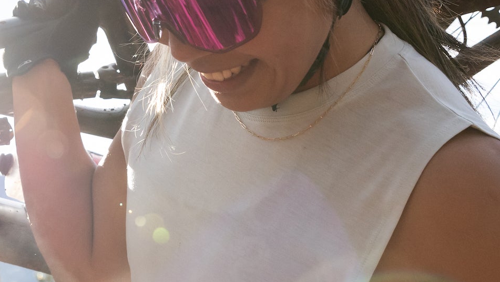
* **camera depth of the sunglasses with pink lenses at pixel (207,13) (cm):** 65
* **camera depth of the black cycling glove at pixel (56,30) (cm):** 89
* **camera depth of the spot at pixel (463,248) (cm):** 60
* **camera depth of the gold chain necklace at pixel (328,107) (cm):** 70
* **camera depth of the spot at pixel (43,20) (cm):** 90
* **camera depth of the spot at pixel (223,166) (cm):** 74
